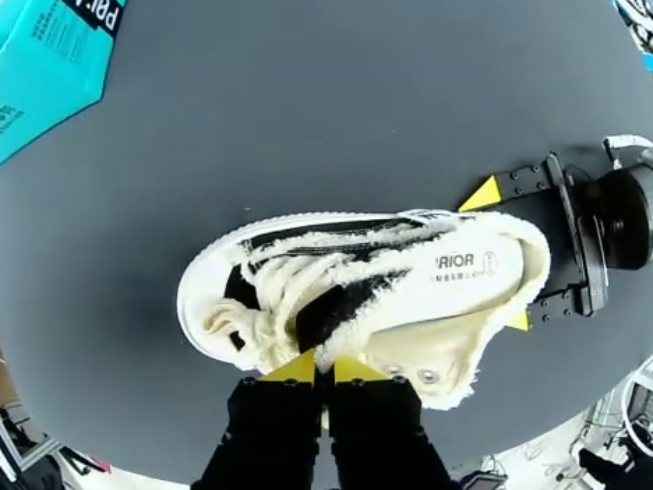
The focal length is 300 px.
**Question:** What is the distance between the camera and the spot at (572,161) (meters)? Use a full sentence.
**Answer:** The spot at (572,161) sits 0.209 meters from the camera.

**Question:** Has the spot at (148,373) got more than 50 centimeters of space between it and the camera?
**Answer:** Nope

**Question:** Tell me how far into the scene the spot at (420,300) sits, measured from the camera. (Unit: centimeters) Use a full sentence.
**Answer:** Along the camera's viewing axis, the spot at (420,300) is 18.2 centimeters out.

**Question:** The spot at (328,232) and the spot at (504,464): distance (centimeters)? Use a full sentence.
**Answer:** In the real scene, the spot at (328,232) and the spot at (504,464) are separated by 171.9 centimeters, point to point.

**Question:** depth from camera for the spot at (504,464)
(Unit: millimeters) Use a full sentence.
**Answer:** The spot at (504,464) sits 1017 millimeters from the camera.

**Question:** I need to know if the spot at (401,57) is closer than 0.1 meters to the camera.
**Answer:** Nope

